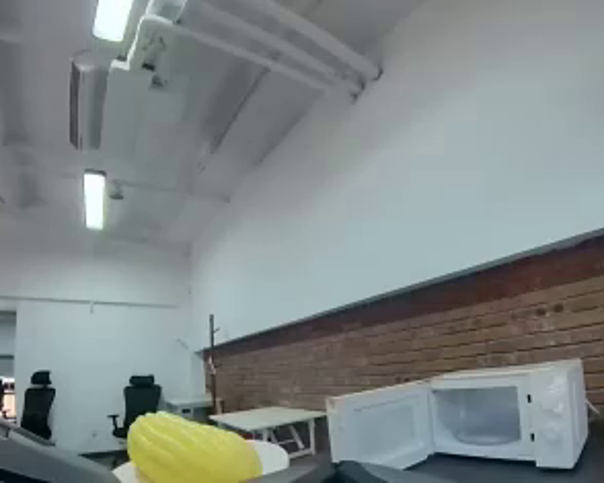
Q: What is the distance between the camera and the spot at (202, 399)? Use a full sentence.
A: Looking through the camera, the spot at (202, 399) is about 10.9ft away.
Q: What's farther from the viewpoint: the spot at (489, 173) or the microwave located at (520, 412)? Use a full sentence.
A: When the spot at (489, 173) and the microwave located at (520, 412) are compared by camera distance, the farther is the spot at (489, 173).
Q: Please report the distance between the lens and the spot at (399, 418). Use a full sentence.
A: The depth of the spot at (399, 418) is 2.5ft.
